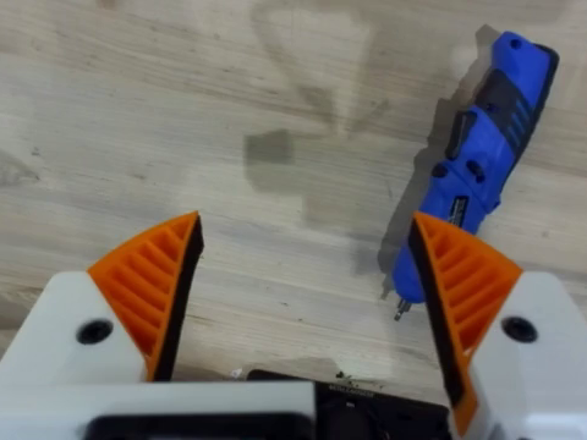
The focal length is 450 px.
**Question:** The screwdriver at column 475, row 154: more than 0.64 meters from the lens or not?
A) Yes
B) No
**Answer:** B

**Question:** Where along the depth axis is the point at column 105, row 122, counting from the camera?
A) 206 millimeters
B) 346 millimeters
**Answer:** B

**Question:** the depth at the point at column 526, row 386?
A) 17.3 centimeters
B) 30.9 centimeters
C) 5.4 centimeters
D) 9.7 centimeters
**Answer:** D

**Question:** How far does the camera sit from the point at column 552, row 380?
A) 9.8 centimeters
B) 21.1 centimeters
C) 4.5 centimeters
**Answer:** A

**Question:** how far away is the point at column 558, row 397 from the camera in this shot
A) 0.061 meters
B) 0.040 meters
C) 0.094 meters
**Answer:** C

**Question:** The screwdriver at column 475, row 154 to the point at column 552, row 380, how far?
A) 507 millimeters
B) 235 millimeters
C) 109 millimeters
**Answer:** B

